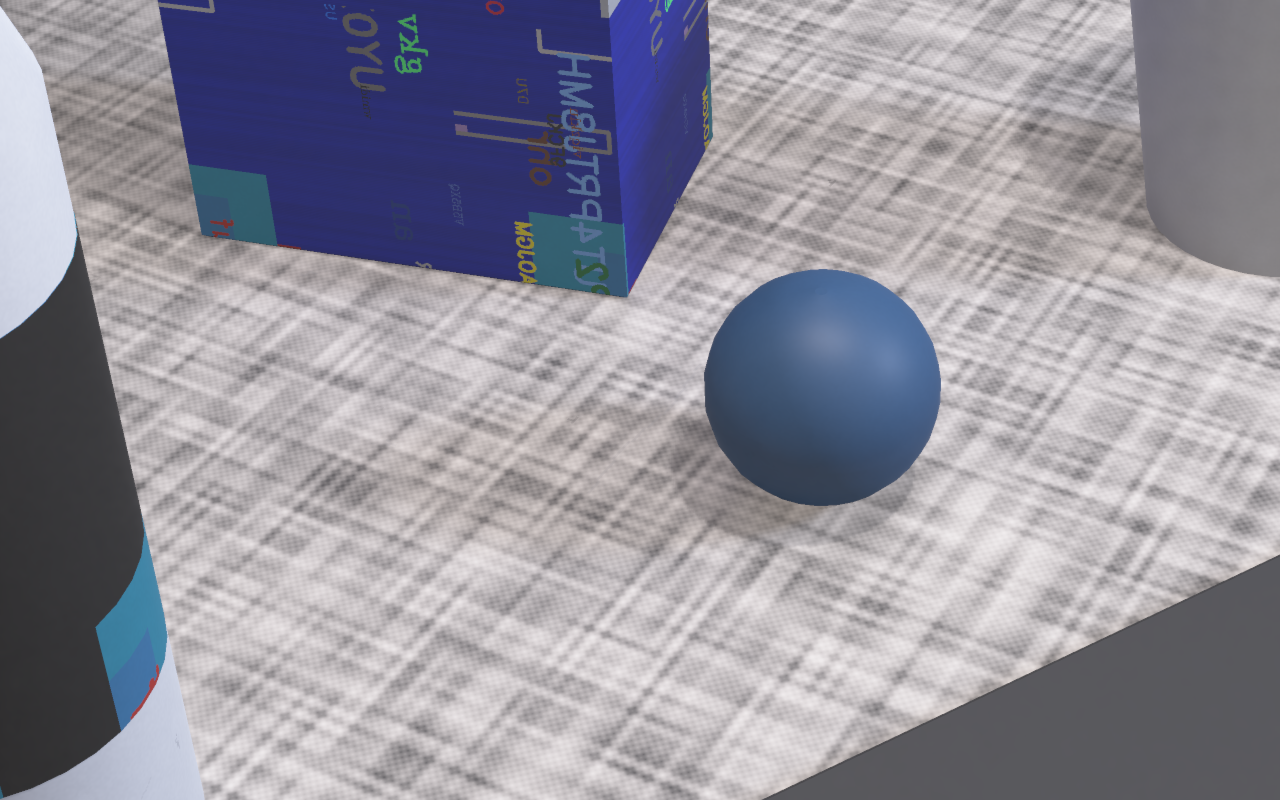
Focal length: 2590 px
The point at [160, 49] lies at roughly 61.7 cm from the camera.
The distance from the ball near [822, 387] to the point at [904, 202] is 11.4 cm.
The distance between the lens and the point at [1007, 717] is 41.4 cm.
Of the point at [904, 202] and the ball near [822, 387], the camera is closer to the ball near [822, 387].
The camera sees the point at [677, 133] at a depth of 54.5 cm.
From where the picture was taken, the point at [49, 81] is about 60.8 cm away.
